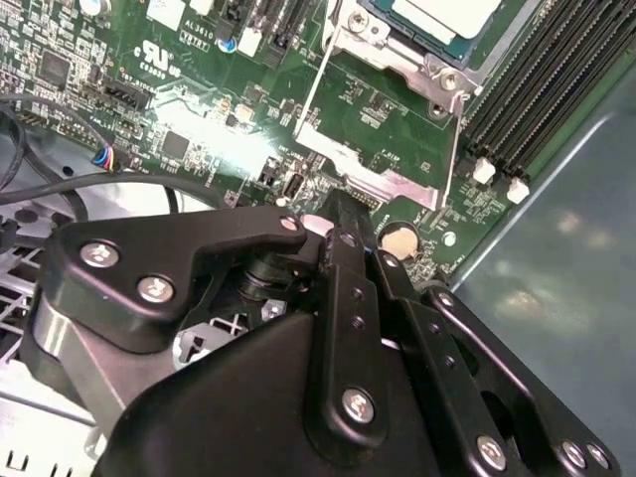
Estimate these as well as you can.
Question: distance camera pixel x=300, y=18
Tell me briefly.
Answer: Estimated at 0.163 metres.

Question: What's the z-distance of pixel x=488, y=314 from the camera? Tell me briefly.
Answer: That's 0.191 metres.

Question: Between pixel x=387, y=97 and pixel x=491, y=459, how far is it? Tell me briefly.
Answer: Just about 0.153 metres.

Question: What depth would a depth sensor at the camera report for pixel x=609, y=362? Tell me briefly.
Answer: About 0.131 metres.

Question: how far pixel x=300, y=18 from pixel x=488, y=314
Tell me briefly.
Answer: Roughly 0.160 metres in a straight line.

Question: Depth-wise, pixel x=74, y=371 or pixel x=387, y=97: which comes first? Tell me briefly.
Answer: Should be pixel x=74, y=371.

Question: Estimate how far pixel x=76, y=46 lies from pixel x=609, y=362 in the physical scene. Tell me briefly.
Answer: I get 0.242 metres.

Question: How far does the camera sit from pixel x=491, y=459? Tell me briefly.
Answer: Its depth is about 0.065 metres.

